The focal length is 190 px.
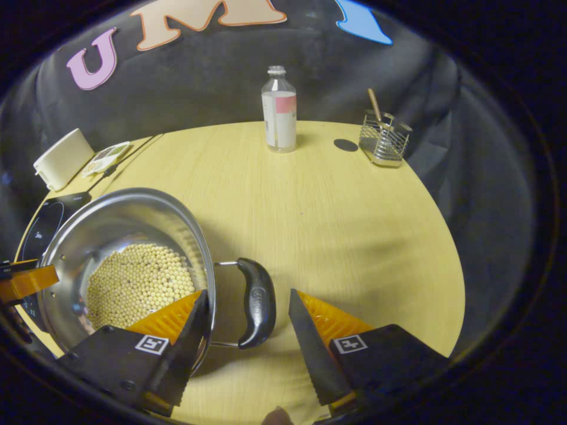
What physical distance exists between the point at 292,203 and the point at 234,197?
3.43 inches

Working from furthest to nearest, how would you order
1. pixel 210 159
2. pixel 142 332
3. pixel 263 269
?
1. pixel 210 159
2. pixel 263 269
3. pixel 142 332

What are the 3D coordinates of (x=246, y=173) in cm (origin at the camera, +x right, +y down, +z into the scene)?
(-6.2, -7.6, 31.6)

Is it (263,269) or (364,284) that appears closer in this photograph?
(263,269)

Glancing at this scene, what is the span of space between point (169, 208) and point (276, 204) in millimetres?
149

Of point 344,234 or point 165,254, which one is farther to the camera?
point 344,234

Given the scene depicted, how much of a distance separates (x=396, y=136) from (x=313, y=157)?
0.181 meters

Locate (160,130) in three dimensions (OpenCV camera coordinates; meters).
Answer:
(-0.366, -0.297, 0.444)

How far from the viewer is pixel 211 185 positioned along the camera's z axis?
297mm

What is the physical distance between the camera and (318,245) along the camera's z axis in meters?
0.230

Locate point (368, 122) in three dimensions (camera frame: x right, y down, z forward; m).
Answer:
(0.188, -0.212, 0.330)

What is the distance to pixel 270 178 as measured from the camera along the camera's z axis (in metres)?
0.308

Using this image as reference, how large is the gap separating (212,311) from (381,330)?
0.358 feet

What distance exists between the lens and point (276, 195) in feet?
0.932

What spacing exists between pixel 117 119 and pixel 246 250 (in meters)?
0.618

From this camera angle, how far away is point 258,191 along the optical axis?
0.947ft

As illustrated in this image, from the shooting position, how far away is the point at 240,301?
181 mm

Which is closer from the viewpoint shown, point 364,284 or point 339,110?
point 364,284

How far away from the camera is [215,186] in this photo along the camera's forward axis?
296 millimetres

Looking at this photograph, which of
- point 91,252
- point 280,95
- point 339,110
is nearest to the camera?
point 91,252

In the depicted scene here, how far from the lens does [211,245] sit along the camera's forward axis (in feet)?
0.737

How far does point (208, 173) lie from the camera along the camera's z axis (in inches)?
12.50

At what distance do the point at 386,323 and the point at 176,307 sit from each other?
0.714ft
